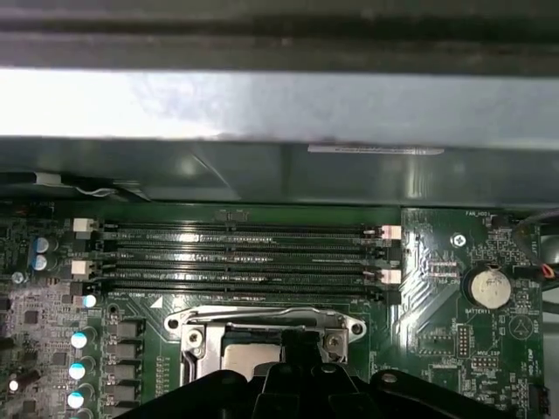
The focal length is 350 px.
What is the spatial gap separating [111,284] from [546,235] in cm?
23.9

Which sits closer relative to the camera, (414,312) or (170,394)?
(170,394)

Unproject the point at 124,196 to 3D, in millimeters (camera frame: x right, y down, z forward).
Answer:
(-78, -8, 177)

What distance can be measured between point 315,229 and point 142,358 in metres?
0.110

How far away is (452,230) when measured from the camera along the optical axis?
0.588 ft

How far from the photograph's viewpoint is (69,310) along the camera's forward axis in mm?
178

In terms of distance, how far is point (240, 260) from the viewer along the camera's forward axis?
0.583 ft

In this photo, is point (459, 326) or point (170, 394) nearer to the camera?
point (170, 394)

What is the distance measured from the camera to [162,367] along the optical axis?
0.175 meters

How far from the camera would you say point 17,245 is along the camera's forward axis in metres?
0.181

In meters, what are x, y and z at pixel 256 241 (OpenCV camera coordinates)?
(-0.011, 0.014, 0.178)

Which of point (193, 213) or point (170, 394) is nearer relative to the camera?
point (170, 394)

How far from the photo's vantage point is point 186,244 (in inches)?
7.02

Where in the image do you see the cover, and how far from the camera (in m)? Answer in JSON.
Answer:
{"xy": [210, 343], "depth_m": 0.170}

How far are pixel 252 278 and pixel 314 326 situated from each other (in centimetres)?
3.9

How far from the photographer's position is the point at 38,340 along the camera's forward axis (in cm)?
17.7

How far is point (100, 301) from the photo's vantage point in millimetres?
177

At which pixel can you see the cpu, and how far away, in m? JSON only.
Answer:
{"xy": [247, 356], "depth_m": 0.168}

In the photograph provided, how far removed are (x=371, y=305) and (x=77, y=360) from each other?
0.154 meters

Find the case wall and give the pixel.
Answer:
(261, 113)
